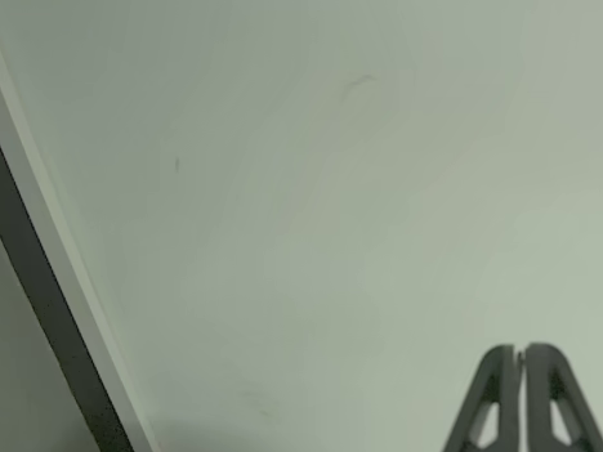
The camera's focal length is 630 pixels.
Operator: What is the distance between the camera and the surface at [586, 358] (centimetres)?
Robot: About 61.9 centimetres from the camera.
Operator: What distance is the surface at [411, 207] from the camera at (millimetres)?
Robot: About 606 millimetres from the camera.
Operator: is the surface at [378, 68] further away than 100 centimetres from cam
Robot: no
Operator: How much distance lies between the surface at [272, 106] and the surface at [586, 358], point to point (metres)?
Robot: Looks like 0.398 metres.
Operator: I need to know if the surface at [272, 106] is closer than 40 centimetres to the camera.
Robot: no
